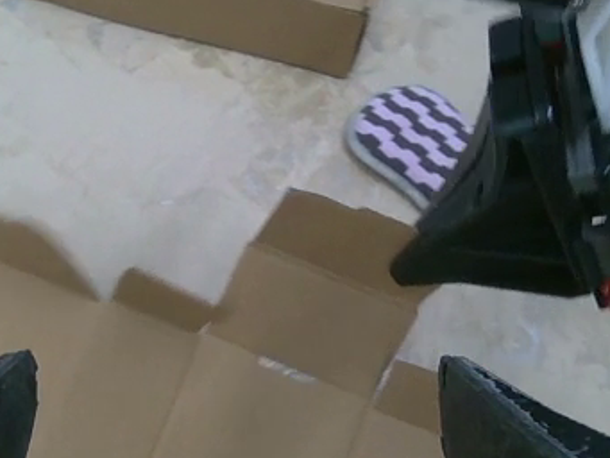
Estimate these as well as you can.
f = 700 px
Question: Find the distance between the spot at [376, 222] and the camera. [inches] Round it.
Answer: Somewhere near 11 in.

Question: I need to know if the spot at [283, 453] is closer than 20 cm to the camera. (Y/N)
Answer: N.

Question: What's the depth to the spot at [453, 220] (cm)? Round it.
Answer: The camera is 27 cm from the spot at [453, 220].

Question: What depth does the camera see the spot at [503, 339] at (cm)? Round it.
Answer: Looks like 44 cm.

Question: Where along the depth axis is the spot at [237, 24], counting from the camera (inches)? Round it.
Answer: The camera is 20 in from the spot at [237, 24].

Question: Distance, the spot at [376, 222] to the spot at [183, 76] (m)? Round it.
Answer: Roughly 0.27 m in a straight line.

